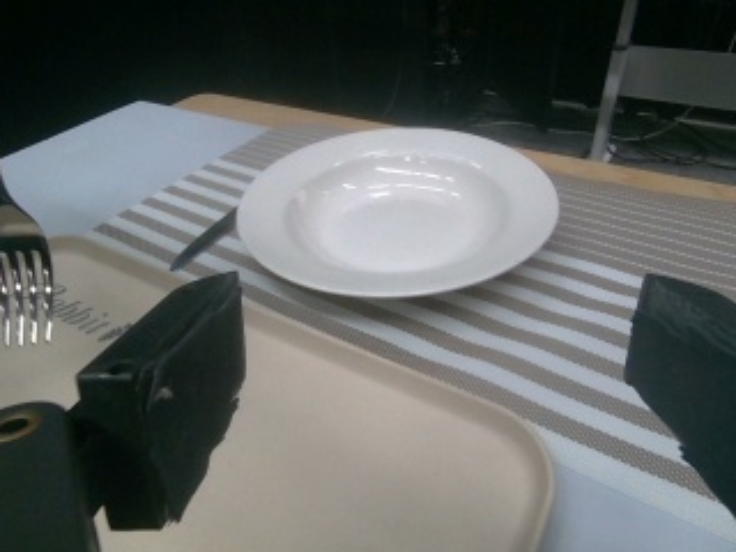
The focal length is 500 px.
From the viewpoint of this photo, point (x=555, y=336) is 273 millimetres away.
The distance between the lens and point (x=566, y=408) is 238 millimetres.
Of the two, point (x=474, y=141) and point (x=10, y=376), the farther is point (x=474, y=141).
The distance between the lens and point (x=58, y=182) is 473 millimetres.
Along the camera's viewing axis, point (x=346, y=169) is 401 millimetres out.
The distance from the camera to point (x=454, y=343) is 275 millimetres.
